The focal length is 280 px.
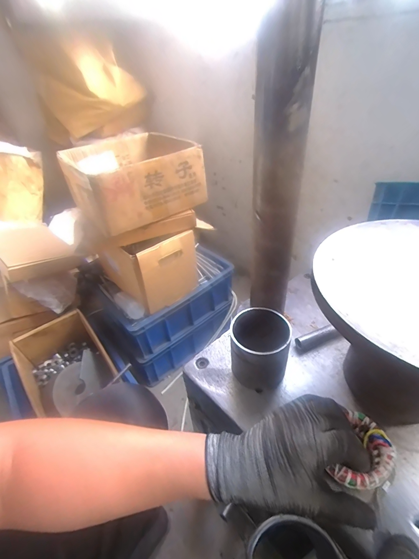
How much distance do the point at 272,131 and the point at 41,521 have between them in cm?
47.5

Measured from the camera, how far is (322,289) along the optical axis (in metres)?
0.30

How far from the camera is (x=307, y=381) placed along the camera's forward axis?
16.97 inches

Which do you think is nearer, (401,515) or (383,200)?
(401,515)

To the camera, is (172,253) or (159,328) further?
(159,328)

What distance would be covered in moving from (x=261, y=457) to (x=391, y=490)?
0.579 ft

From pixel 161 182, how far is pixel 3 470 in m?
0.53

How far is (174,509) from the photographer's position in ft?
2.10

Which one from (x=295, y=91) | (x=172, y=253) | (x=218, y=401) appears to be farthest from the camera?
(x=172, y=253)

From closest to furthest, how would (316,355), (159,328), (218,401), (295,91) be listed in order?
1. (295,91)
2. (218,401)
3. (316,355)
4. (159,328)

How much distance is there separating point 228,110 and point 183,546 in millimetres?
1231

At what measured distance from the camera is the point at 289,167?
13.28 inches

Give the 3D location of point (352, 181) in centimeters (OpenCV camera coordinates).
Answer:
(41.6, -28.5, 82.4)

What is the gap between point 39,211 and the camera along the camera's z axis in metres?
1.20

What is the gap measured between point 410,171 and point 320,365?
1.939 ft

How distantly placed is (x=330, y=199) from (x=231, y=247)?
1.979 ft

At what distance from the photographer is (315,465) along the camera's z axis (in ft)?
0.84

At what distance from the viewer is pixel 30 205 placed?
115.5cm

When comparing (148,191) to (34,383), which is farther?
(34,383)

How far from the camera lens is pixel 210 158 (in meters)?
1.14

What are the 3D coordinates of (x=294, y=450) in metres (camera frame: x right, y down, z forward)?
(0.079, 0.159, 0.262)

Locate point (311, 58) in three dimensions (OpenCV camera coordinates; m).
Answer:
(0.103, -0.224, 0.286)

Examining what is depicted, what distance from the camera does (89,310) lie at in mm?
976
